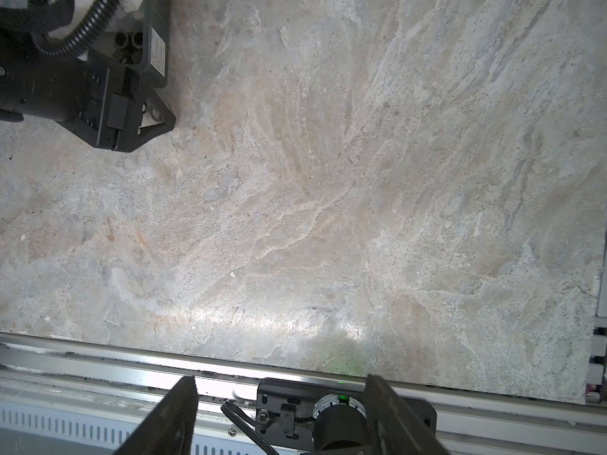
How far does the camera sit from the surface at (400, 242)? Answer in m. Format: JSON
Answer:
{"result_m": 0.295}
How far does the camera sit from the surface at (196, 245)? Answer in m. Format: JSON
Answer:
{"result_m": 0.306}
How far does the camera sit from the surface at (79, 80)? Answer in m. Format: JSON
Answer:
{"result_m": 0.209}
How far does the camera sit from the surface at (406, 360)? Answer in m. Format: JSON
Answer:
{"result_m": 0.293}
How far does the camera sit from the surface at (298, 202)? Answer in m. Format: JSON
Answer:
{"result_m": 0.300}
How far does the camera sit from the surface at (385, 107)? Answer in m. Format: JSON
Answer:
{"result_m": 0.297}
